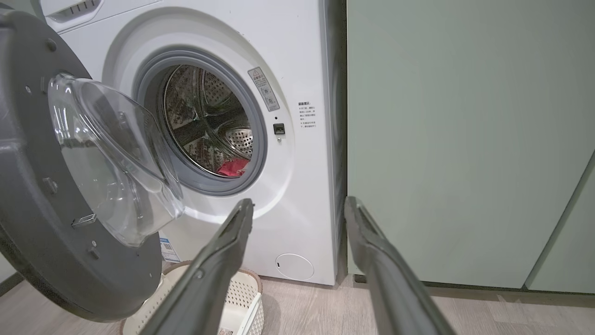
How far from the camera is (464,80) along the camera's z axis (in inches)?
13.72

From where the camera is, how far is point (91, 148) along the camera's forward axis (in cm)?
29.9

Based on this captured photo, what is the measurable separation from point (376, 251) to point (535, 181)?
52.4 cm

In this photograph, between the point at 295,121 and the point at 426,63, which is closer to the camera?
the point at 426,63

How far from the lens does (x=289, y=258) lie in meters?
0.627

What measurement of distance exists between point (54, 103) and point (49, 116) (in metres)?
0.022

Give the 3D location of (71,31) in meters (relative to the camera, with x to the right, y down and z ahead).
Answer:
(-0.485, -0.300, 0.457)

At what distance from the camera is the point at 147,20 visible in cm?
41.2

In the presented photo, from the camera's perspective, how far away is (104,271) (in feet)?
0.881

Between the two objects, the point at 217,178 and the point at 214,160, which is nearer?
the point at 217,178

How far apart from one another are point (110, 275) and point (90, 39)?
0.485 meters

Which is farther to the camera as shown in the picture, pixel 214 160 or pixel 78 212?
pixel 214 160

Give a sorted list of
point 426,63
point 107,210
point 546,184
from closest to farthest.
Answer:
1. point 107,210
2. point 426,63
3. point 546,184

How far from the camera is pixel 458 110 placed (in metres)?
0.369

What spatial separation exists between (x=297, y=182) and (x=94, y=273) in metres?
0.352

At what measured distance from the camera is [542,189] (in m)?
0.398

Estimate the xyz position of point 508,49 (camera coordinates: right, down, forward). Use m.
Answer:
(0.317, -0.180, 0.317)

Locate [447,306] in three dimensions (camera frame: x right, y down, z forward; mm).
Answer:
(401, 362, 583)

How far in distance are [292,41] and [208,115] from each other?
547mm

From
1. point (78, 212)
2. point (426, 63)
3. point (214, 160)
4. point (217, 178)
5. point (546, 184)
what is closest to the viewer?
point (78, 212)

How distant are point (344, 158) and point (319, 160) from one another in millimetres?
67

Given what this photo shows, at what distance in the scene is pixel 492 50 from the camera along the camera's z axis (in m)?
0.322

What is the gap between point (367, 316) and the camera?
583mm
